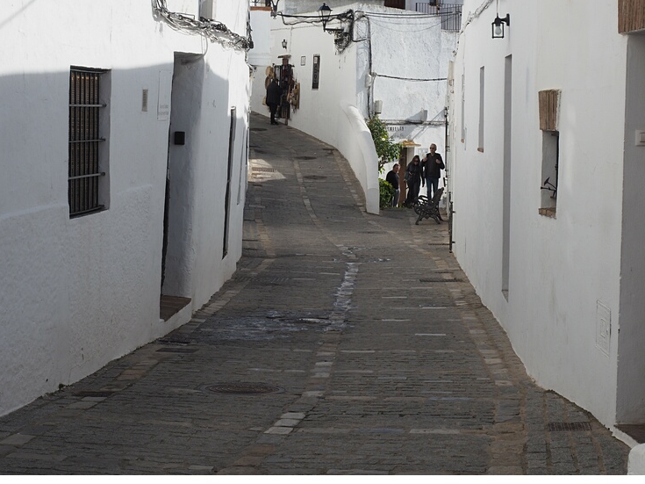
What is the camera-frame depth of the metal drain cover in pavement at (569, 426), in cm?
664.1
